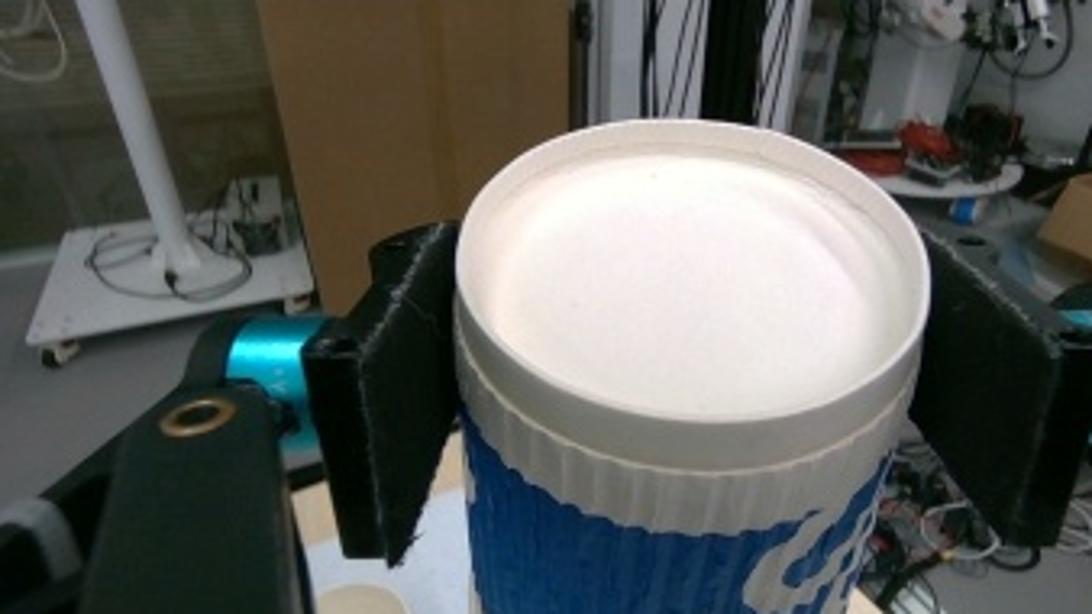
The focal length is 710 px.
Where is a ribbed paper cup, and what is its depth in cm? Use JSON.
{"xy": [680, 457], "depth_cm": 7.6}
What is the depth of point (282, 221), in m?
2.106
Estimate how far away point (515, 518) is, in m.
0.090
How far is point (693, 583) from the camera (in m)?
0.084
